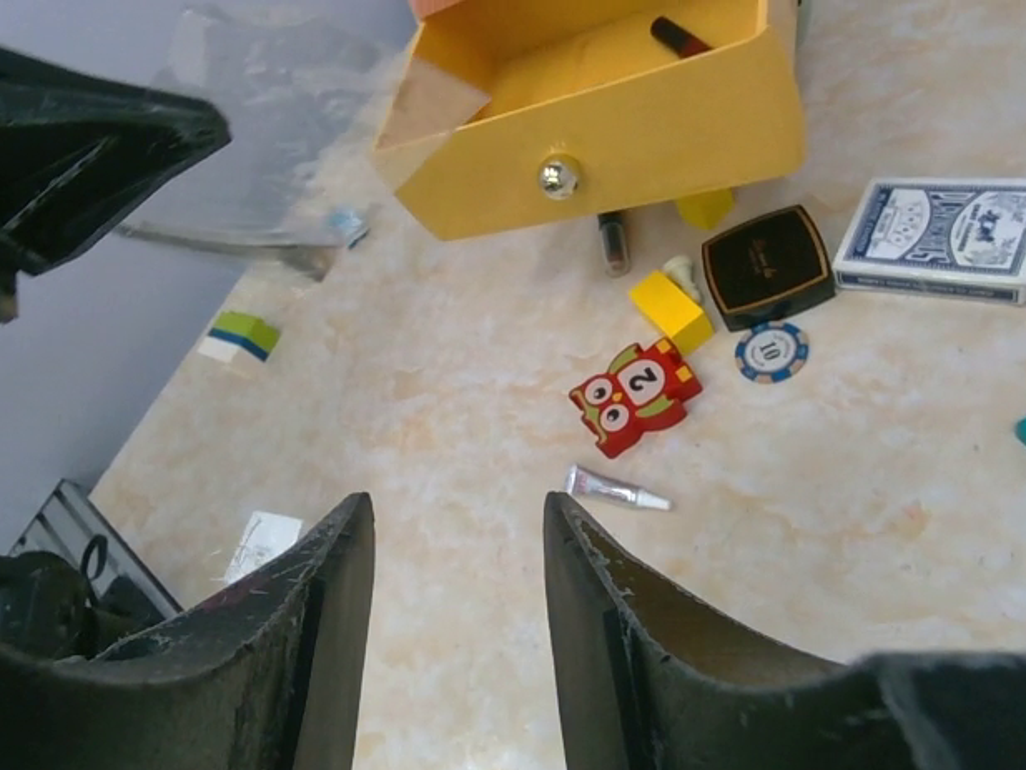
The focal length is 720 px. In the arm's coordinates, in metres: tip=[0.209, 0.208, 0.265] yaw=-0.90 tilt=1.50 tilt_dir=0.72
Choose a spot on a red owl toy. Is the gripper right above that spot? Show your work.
Red owl toy: at (627, 399)
Going straight down, the gripper lands at: (752, 729)
Offset right in the picture ~ -0.029 m
Offset up in the picture ~ 0.181 m
Picture right, in the arm's axes = (cos(yaw), sin(yaw)) = (cos(-0.90), sin(-0.90)) = (0.622, -0.783)
Picture up, in the arm's axes = (-sin(yaw), cos(yaw)) = (0.783, 0.622)
Move = offset right * picture right + offset up * picture up = -0.029 * (0.622, -0.783) + 0.181 * (0.783, 0.622) = (0.124, 0.135) m
New position = tip + move = (0.209, 0.208) + (0.124, 0.135) = (0.333, 0.343) m
Length of the move = sqrt(0.124**2 + 0.135**2) = 0.183 m
Lined up (within 0.02 m)? 0.183 >= 0.02, so no
